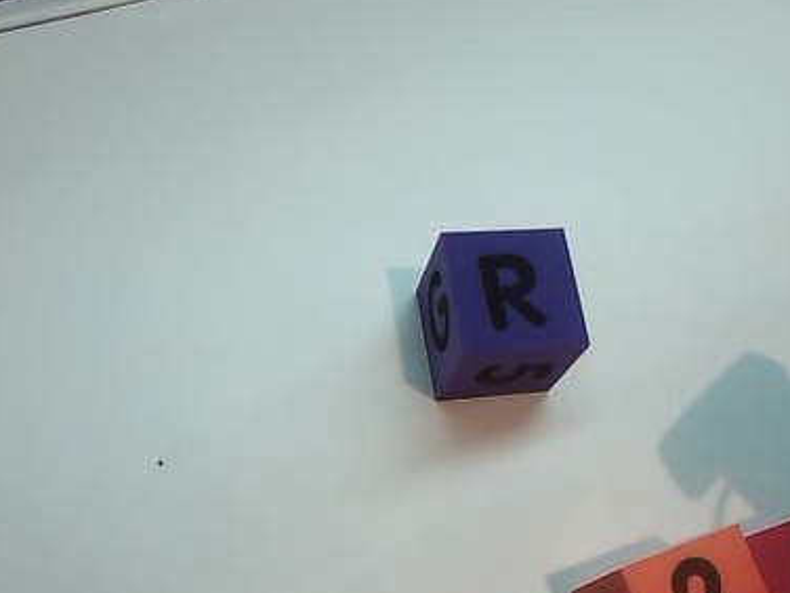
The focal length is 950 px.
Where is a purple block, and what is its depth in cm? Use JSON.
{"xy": [499, 299], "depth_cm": 35.2}
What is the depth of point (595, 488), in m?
0.393
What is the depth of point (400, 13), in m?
0.448
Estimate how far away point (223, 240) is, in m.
0.384
